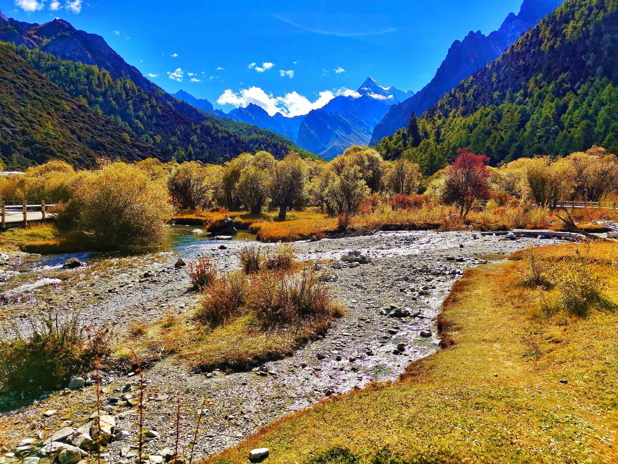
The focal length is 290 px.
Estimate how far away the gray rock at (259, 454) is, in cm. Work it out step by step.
Opposite edges: (249, 454), (268, 452)
Physical size ~ 27.7 cm
Size in pixels = sqrt((268 - 249)**2 + (454 - 452)**2) = 19 px
Distance from the camera = focal length * physical size / size in pixels = 290 * 27.7 / 19 = 422.8 cm
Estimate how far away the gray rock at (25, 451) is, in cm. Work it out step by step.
Opposite edges: (12, 452), (35, 448)
Physical size ~ 37.6 cm
Size in pixels = sqrt((35 - 12)**2 + (452 - 448)**2) = 23 px
Distance from the camera = focal length * physical size / size in pixels = 290 * 37.6 / 23 = 474.1 cm
